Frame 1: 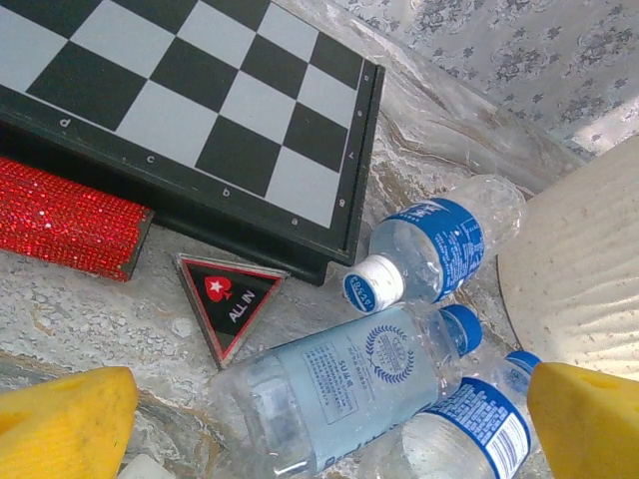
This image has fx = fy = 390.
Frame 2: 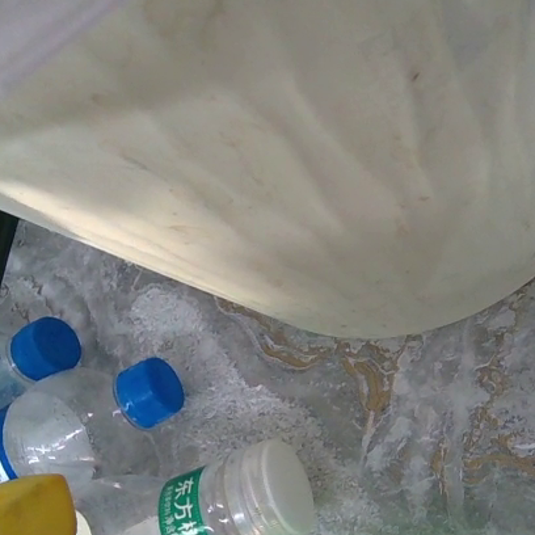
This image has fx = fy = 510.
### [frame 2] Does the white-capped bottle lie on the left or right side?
Left

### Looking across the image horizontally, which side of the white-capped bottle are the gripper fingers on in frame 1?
Left

